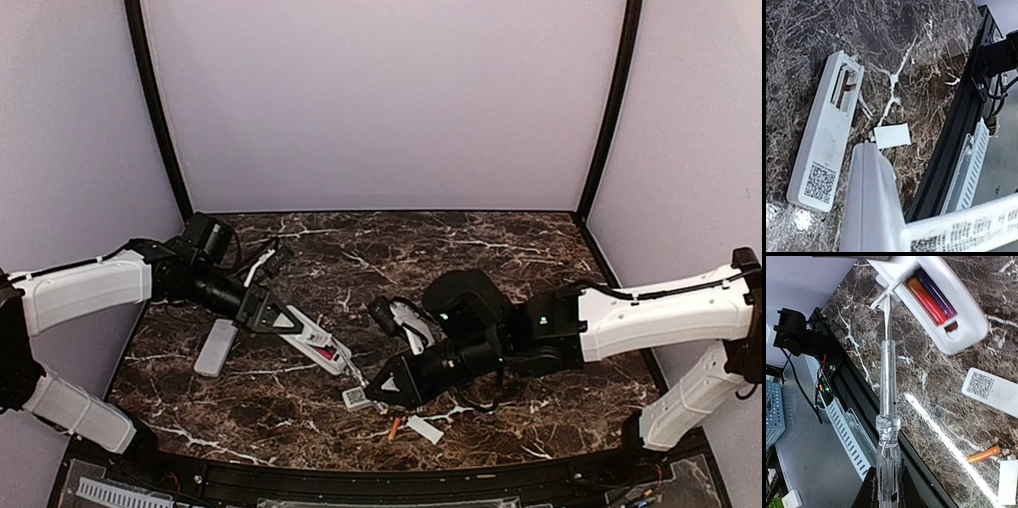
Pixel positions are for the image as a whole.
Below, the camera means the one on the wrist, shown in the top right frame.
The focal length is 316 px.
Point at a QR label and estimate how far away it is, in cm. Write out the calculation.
Position in the image: (820, 182)
Edges: (815, 199), (825, 167)
Size in pixels = √((825 − 815)² + (199 − 167)²) = 34 px
Physical size ≈ 2.7 cm
Distance from the camera = focal length × physical size / size in pixels = 316 × 2.7 / 34 = 25.1 cm
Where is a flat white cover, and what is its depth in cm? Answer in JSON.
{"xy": [891, 136], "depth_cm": 35.4}
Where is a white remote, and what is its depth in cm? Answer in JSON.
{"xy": [873, 245], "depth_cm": 7.2}
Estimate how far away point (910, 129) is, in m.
0.392
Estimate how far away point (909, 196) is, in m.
0.363
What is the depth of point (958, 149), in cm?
47.5
